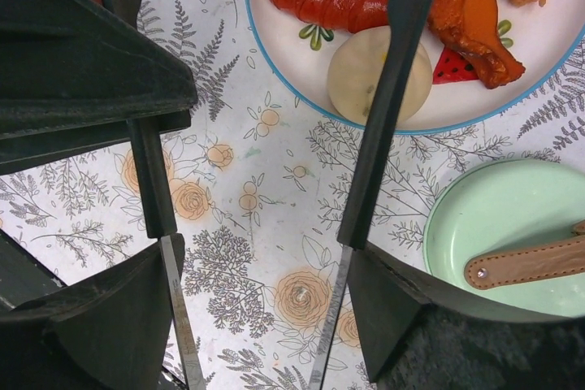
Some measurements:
You're trying to reach the beige ball located at 360,77. Move left or right? Reply in plain English.
From what I can see, right.

How far does the hand need to go straight ahead to be even with the beige ball located at 360,77? Reply in plain English.
Around 3.6 inches forward.

Depth of the brown strap located at 536,262 from the viewer? Reply in plain English.
Looks like 7.4 inches.

Operator check: the brown strap located at 536,262 left or right of TCP? Reply in plain English.
Pretty sure it's right.

Side of the white plate located at 487,99 with respect to the end effector: left or right? Reply in plain English.
right

How much approach distance remains between the fingertips and the white plate located at 487,99? Reply in plain English.
Roughly 3.8 inches.

